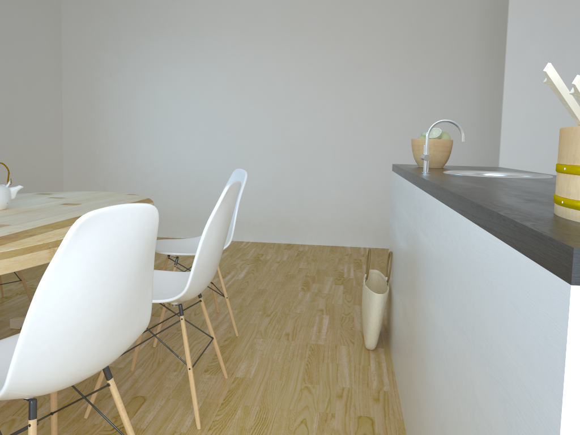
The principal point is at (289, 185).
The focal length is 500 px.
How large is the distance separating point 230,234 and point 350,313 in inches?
39.3

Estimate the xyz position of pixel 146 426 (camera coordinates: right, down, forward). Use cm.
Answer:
(-53, 89, 185)

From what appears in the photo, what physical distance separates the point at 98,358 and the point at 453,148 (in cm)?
438

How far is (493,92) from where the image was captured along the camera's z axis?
194 inches

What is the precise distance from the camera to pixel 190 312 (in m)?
3.09

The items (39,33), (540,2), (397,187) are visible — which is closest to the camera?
(397,187)

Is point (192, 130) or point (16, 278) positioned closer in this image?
point (16, 278)

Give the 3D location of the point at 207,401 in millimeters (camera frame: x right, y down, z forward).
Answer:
(-337, 875, 2036)

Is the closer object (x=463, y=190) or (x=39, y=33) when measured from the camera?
(x=463, y=190)

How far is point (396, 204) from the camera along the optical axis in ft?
8.32

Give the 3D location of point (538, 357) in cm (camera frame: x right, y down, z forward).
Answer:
(30, 21, 61)

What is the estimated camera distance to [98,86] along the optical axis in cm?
541

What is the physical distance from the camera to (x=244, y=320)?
9.76ft

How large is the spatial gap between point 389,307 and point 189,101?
11.2 ft

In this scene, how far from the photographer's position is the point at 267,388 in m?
2.15

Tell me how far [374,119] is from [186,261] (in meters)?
2.31

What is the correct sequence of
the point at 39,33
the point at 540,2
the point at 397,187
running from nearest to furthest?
the point at 397,187 → the point at 540,2 → the point at 39,33

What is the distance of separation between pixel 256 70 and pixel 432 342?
4.22m

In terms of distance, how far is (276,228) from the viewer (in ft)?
17.4

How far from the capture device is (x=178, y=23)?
17.2 ft

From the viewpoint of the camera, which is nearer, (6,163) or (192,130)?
(6,163)

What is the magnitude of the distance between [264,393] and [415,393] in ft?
2.38

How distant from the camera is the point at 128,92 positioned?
5370 mm
